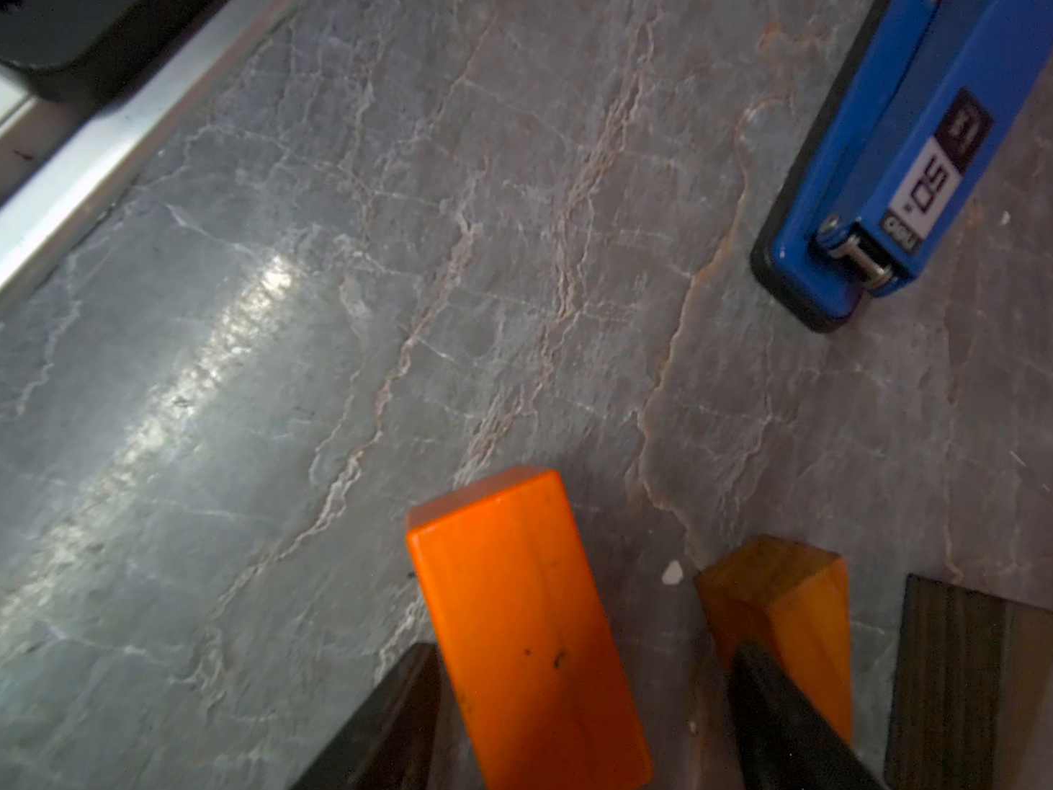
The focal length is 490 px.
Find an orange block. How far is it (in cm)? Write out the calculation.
Position in the image: (529, 653)
Edge pixels: (451, 682), (609, 630)
Size in the image = √((609 - 451)² + (682 - 630)²) = 166 px
True size ≈ 3.1 cm
Depth = focal length · true size / size in the image = 490 · 3.1 / 166 = 9.2 cm
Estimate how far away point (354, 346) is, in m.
0.11
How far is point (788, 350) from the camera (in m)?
0.15
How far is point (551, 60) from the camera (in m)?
0.13
